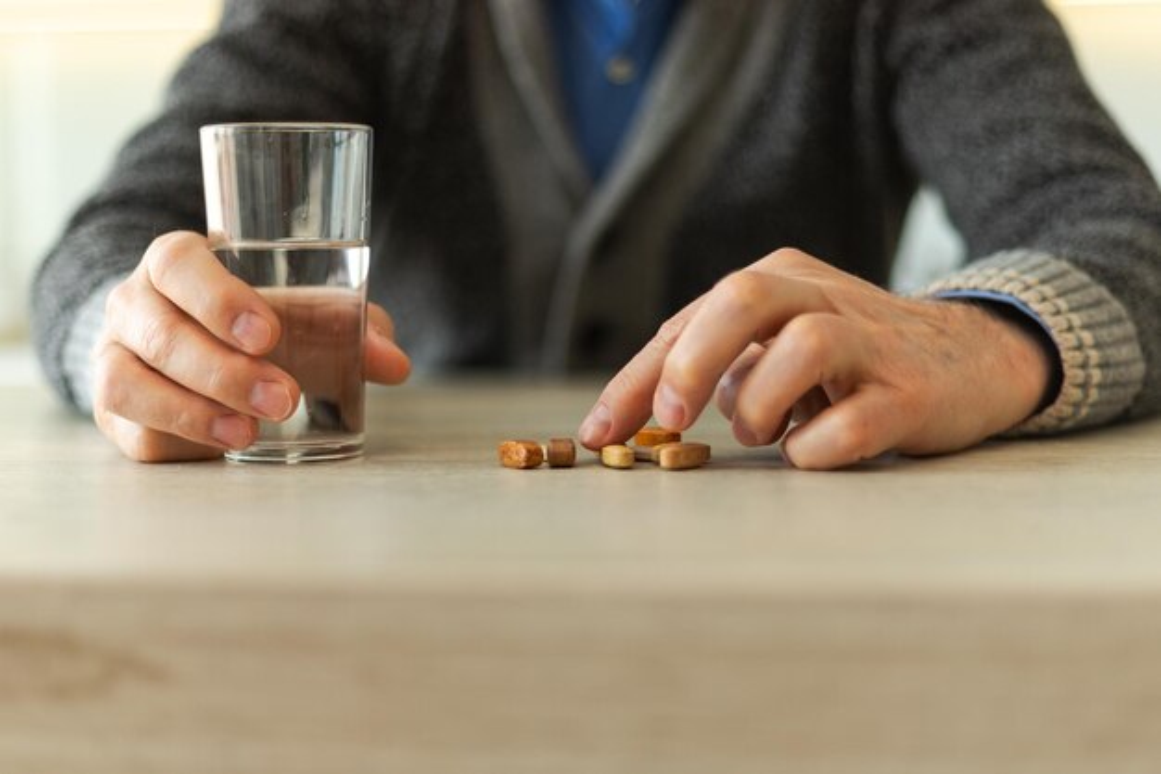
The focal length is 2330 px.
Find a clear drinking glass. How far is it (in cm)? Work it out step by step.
Pixel: (301, 266)
Endpoints: (279, 125), (327, 459)
Size in the image = √((327 - 279)² + (459 - 125)²) = 337 px
Physical size ≈ 12.8 cm
Depth = focal length · physical size / size in the image = 2330 · 12.8 / 337 = 88.5 cm
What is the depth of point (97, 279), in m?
1.074
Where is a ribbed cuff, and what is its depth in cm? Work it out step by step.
Pixel: (1072, 333)
Endpoints: (1000, 253), (1126, 409)
Size in the image = √((1126 - 1000)² + (409 - 253)²) = 201 px
Physical size ≈ 8.5 cm
Depth = focal length · physical size / size in the image = 2330 · 8.5 / 201 = 98.5 cm
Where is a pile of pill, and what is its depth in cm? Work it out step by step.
Pixel: (611, 455)
Endpoints: (499, 453), (709, 450)
Size in the image = √((709 - 499)² + (453 - 450)²) = 210 px
Physical size ≈ 7.9 cm
Depth = focal length · physical size / size in the image = 2330 · 7.9 / 210 = 87.7 cm
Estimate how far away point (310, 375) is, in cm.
90.0
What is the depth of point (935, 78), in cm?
130.4
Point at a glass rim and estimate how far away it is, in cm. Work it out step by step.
Pixel: (282, 127)
Endpoints: (199, 129), (371, 129)
Size in the image = 371 - 199 = 172 px
Physical size ≈ 6.3 cm
Depth = focal length · physical size / size in the image = 2330 · 6.3 / 172 = 85.3 cm
